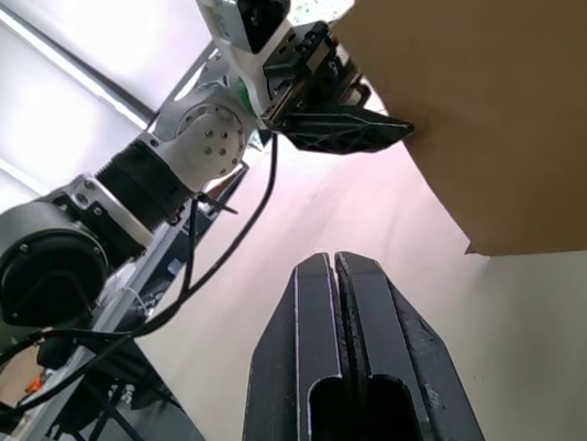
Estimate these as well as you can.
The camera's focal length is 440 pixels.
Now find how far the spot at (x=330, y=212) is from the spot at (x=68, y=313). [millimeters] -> 250 millimeters
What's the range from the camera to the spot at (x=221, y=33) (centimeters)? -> 23.5 centimeters
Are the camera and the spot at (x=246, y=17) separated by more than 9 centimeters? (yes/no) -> yes
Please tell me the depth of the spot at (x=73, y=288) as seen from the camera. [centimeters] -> 25.7 centimeters
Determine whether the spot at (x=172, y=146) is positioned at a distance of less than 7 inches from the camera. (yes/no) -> no
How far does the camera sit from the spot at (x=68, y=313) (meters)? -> 0.263 meters
